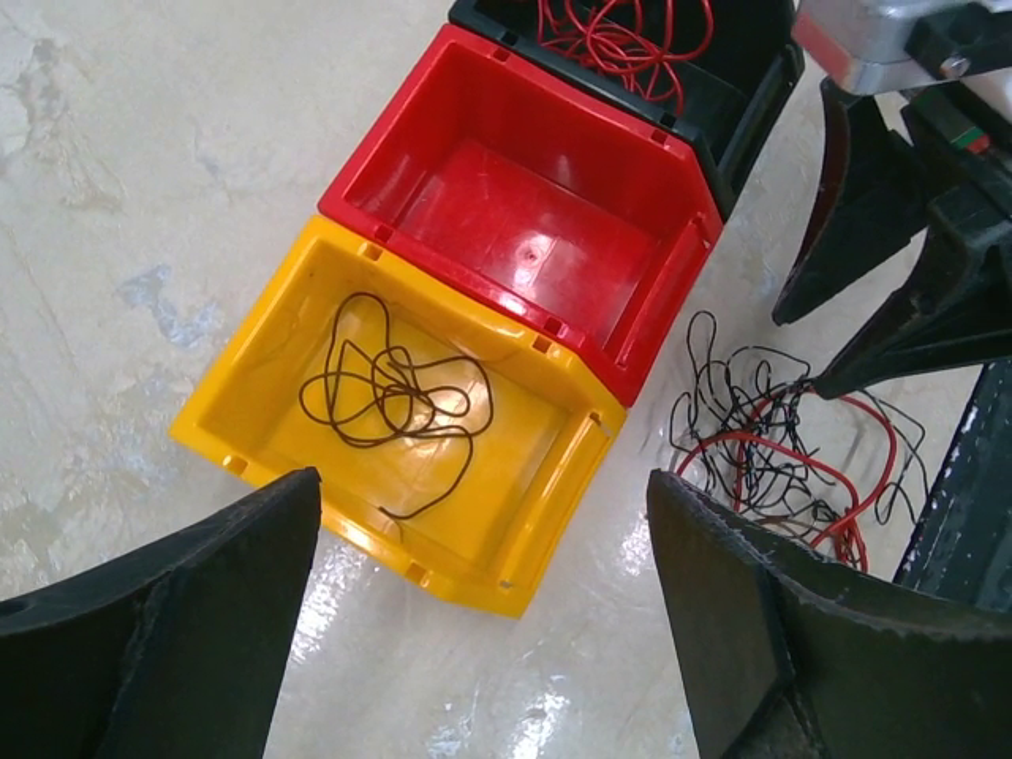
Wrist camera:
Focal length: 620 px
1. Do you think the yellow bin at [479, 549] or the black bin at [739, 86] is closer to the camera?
yellow bin
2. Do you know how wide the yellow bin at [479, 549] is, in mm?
116
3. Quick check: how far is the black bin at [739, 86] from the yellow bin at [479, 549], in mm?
331
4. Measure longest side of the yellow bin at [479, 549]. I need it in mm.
179
